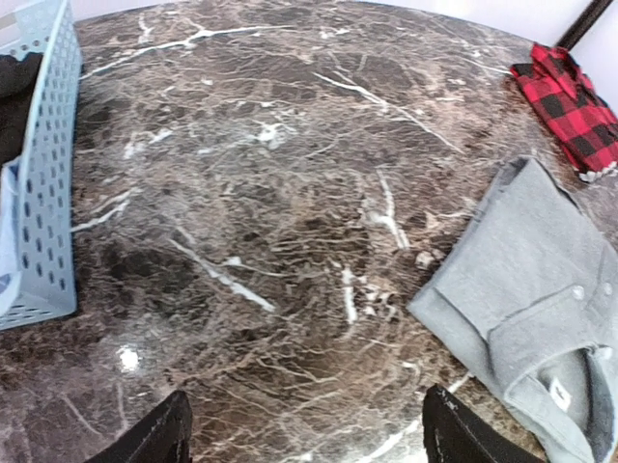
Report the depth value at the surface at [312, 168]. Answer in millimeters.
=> 260 millimeters.
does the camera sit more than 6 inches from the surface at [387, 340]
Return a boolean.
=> True
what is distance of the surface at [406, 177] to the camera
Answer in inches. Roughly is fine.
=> 11 inches.
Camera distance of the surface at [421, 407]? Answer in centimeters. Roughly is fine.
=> 20 centimeters.
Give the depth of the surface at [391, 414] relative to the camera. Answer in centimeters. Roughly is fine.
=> 20 centimeters.
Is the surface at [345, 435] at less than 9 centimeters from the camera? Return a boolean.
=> False
